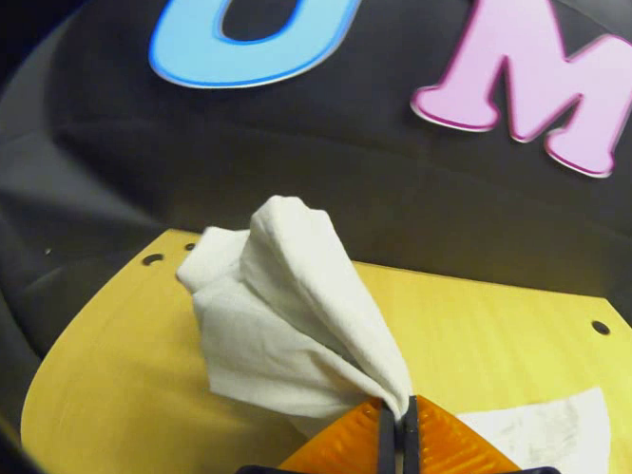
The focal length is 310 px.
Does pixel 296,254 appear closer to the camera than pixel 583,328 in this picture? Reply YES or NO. YES
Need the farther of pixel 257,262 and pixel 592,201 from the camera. pixel 592,201
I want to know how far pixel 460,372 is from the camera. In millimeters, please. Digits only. 344
